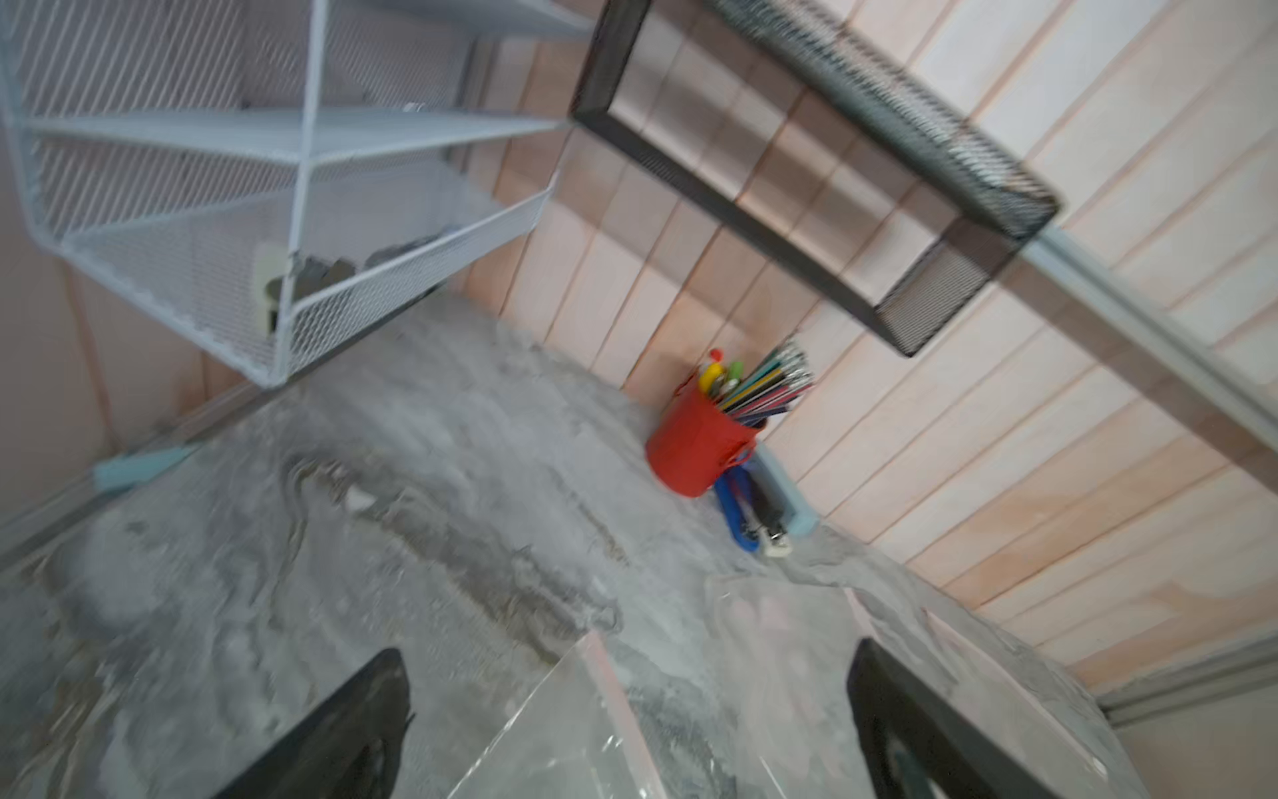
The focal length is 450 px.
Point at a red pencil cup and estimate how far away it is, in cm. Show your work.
Position in the image: (699, 442)
Edges: (662, 419), (727, 469)
Size in the image = √((727 - 662)² + (469 - 419)²) = 82 px
Real size ≈ 8.2 cm
Depth = focal length × real size / size in the image = 450 × 8.2 / 82 = 45.0 cm
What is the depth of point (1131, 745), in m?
0.588
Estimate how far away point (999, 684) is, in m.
0.537
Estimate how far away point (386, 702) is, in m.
0.086
